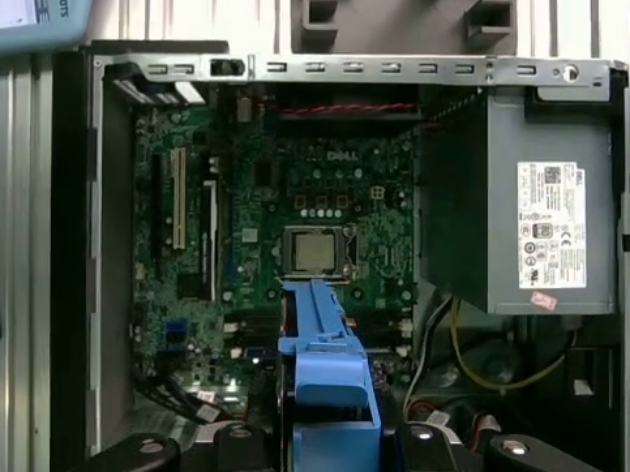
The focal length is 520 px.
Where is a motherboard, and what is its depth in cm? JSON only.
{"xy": [247, 207], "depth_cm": 45.1}
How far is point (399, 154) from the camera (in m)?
0.456
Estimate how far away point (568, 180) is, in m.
0.316
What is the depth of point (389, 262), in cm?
45.5
